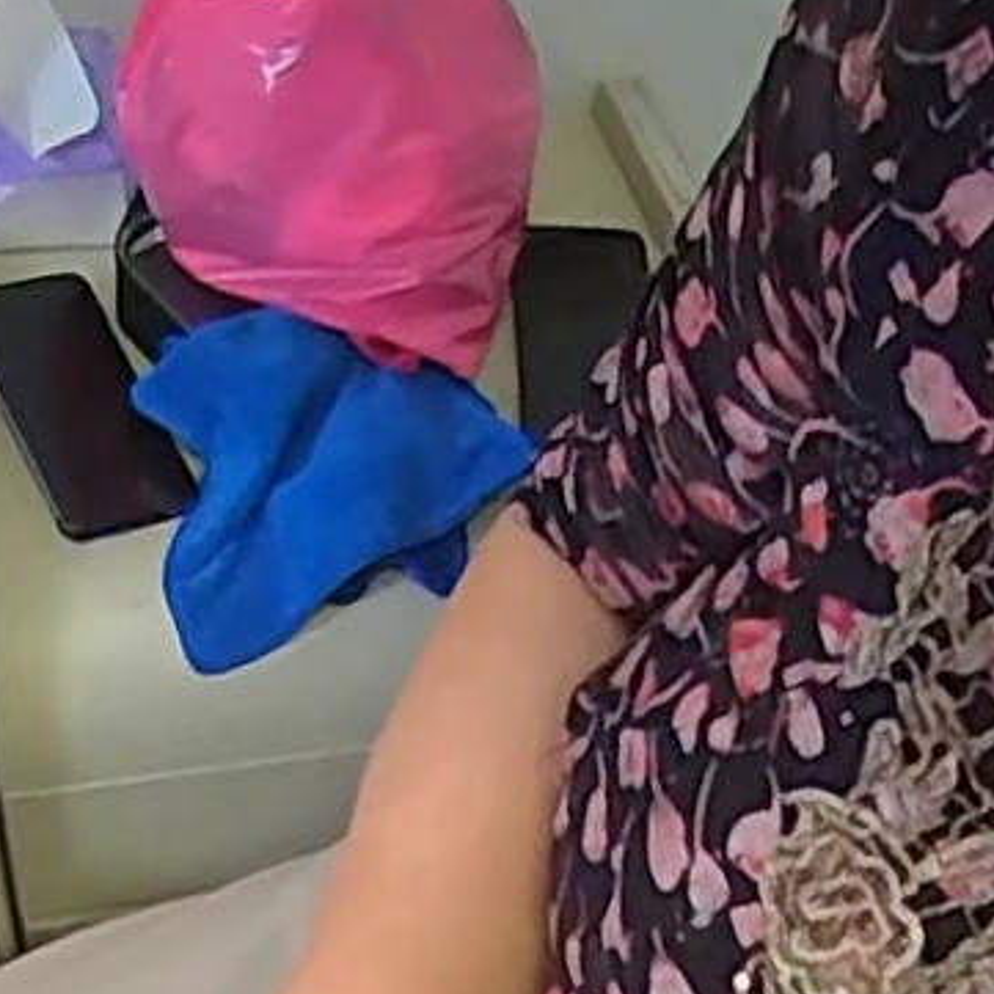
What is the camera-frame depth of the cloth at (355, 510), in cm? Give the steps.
Edge pixels: (153, 423), (517, 425)
Real size across the view ≈ 18.4 cm
Size in pixels = √((517 - 153)² + (425 - 423)²) = 364 px
Focal length ≈ 1600 px
Depth = focal length × real size / size in pixels = 1600 × 18.4 / 364 = 80.9 cm
